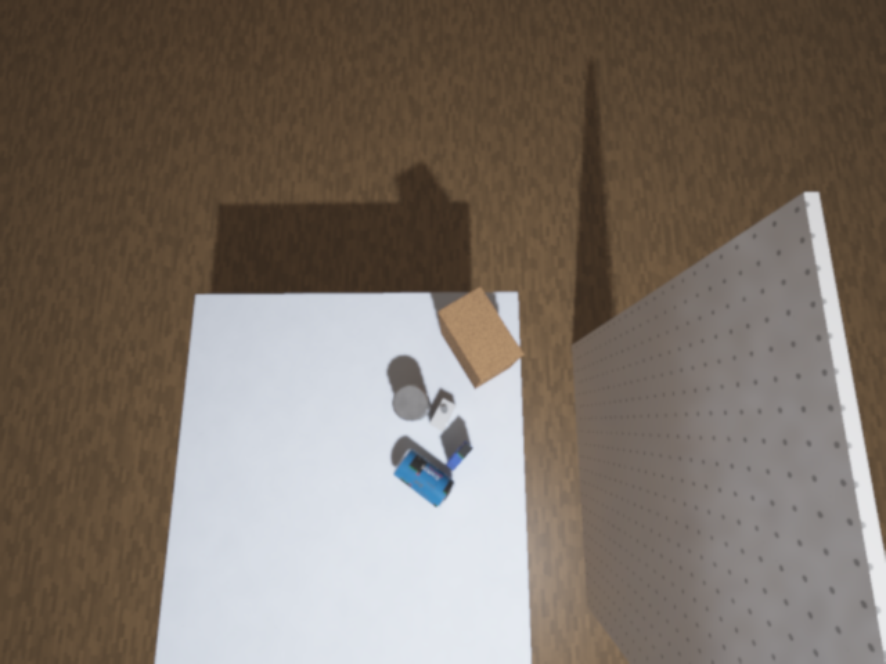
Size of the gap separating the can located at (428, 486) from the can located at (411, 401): 5.7 centimeters
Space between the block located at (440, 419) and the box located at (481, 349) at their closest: 5.6 centimeters
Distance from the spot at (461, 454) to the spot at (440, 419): 9.3 centimeters
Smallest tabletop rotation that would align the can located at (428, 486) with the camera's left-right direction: 36 degrees
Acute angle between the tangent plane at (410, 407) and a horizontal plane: 0 degrees
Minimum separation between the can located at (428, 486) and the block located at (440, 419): 6.3 centimeters
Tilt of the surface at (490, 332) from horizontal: 0 degrees
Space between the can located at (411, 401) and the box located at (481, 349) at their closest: 9.7 centimeters
